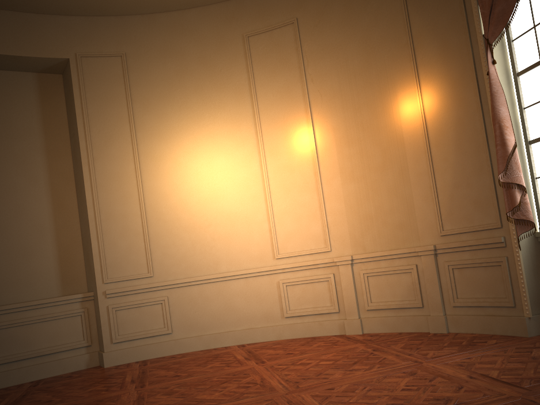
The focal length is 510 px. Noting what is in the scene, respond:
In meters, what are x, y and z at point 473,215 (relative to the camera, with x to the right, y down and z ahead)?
(1.92, 0.12, 4.75)

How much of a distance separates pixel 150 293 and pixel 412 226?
10.5 feet

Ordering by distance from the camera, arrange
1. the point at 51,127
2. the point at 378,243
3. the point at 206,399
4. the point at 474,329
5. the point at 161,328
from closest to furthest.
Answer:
the point at 206,399
the point at 474,329
the point at 378,243
the point at 161,328
the point at 51,127

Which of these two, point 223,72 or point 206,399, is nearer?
point 206,399

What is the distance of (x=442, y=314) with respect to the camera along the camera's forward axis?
16.5ft

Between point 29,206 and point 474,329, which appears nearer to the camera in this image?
point 474,329

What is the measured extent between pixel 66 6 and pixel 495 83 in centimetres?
490

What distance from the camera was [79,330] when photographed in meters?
6.15

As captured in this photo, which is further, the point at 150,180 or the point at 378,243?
the point at 150,180

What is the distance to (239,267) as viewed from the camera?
6.27 metres

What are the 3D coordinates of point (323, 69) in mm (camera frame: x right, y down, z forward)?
(628, -1545, 6007)

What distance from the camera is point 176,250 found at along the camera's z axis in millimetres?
6322

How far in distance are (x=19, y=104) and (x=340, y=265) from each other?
4406 mm

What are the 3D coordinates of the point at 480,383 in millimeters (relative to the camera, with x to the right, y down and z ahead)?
(1357, 1171, 3202)

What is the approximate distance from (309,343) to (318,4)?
154 inches

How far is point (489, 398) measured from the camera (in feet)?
9.54

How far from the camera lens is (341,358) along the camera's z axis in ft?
15.0

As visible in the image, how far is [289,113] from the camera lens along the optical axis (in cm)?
621

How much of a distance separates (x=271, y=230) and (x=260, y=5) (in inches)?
109

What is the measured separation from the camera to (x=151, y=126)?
255 inches

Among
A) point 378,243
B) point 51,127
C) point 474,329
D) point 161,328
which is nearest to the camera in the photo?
point 474,329

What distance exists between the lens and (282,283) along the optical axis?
20.1 ft

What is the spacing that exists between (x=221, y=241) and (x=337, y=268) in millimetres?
1485
